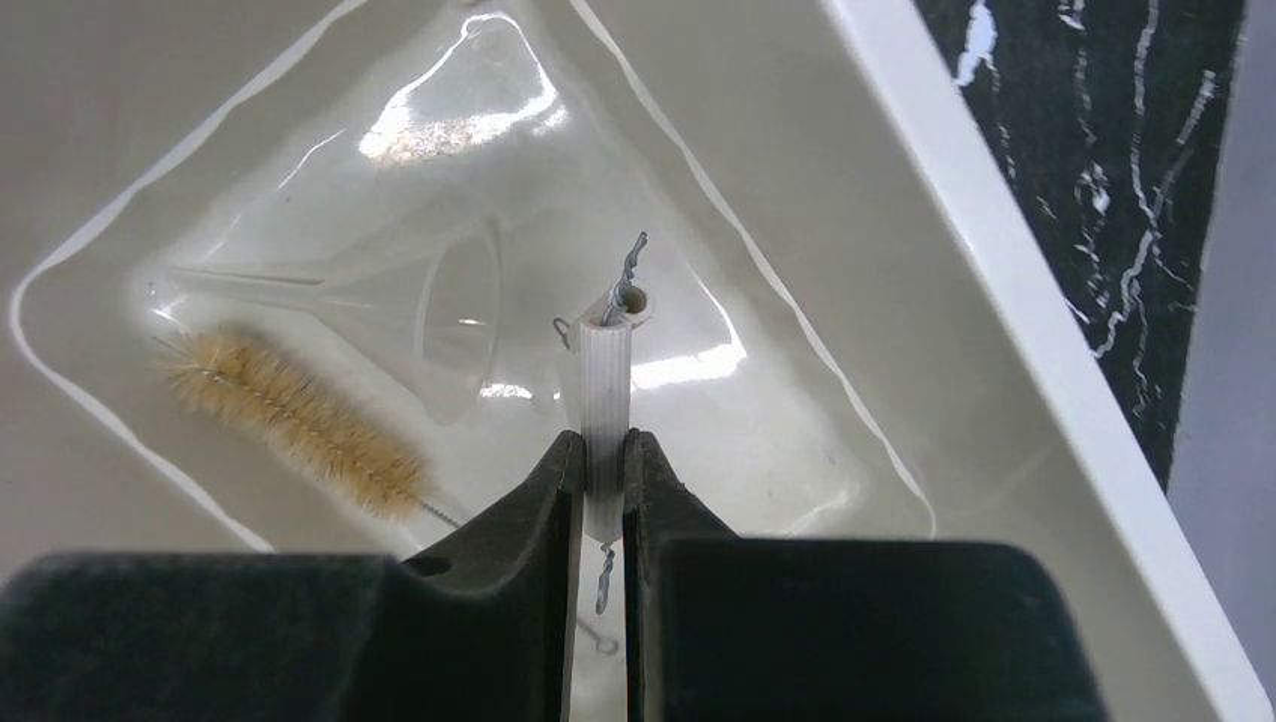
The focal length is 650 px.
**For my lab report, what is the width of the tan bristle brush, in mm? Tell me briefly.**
Just about 30 mm.

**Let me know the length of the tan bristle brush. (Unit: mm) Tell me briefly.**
Maybe 99 mm.

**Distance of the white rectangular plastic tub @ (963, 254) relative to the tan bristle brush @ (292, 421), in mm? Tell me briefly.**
About 212 mm apart.

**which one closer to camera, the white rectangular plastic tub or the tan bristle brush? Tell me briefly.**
Going with the white rectangular plastic tub.

